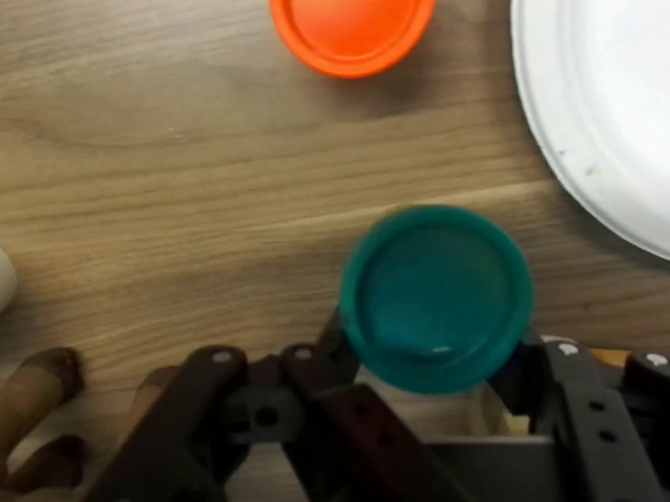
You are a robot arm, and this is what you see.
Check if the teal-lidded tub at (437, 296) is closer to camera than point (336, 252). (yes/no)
Yes.
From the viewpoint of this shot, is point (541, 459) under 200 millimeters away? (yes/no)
Yes.
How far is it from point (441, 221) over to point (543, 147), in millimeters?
Around 85 millimeters.
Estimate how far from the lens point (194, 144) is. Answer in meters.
Around 0.231 meters.
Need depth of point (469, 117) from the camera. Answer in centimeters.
Around 21.5 centimeters.
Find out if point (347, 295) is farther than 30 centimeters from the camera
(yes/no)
No.
